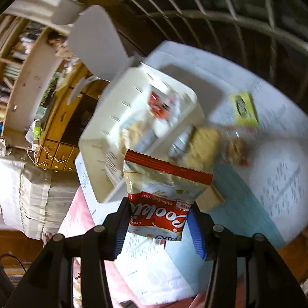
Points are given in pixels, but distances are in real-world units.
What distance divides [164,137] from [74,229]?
3.059 ft

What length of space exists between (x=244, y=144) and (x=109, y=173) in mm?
304

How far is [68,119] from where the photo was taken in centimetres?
104.2

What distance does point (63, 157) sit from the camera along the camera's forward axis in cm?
123.2

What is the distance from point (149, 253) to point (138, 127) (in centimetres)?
32.0

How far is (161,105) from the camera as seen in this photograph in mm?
290

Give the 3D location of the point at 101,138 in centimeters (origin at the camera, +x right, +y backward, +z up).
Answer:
(-18.1, -47.8, 5.6)

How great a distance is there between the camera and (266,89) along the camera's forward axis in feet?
0.723

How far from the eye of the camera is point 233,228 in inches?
8.51

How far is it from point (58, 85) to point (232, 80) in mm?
1406

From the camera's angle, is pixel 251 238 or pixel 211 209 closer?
pixel 251 238

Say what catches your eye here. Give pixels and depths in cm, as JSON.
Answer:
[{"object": "brownish snack", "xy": [236, 148], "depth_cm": 21.8}]

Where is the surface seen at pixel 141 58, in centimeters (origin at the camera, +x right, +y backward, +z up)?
(-6.4, -60.4, 47.0)

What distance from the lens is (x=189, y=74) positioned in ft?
1.120

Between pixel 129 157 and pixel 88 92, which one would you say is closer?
pixel 129 157

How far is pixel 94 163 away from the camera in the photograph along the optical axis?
415 millimetres

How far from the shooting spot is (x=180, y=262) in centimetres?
25.5

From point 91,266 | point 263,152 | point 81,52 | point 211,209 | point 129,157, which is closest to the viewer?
point 91,266
